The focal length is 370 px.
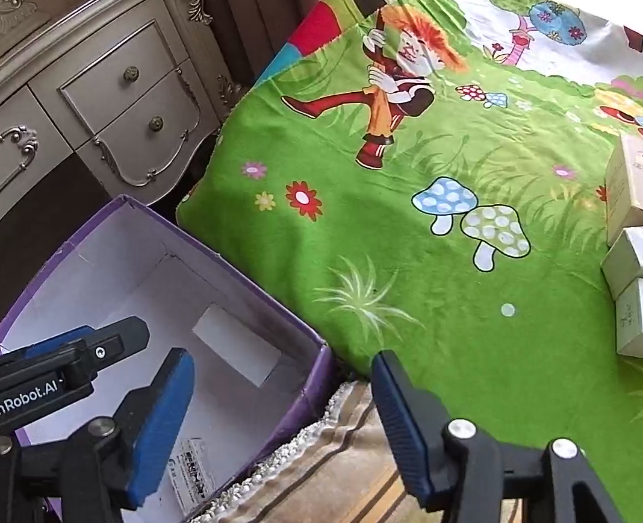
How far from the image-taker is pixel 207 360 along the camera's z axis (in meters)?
0.332

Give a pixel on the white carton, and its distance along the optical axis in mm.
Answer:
(235, 344), 297 mm

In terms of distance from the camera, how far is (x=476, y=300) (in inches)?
9.28

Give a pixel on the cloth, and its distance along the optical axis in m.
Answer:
(397, 275), 0.256 m

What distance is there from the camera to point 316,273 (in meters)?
0.267

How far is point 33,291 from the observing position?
0.323 m

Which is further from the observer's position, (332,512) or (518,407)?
(518,407)

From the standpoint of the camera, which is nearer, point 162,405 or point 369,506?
point 162,405

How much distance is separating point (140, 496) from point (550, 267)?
278 mm

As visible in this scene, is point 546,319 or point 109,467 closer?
point 109,467

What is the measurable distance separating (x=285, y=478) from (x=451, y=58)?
48.4 cm

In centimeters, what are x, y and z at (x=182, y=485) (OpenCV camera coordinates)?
(-11.8, 20.0, 26.7)

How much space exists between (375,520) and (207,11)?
0.762 meters

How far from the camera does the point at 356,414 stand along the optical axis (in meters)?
0.201

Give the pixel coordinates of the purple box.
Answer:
(306, 352)

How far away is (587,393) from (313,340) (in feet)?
0.630

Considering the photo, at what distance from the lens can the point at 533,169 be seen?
0.294 metres

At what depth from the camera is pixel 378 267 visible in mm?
264

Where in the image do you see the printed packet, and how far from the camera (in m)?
(189,475), 0.270 m

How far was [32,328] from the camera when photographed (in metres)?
0.330

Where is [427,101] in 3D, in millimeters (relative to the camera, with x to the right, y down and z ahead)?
(122, -176, 374)
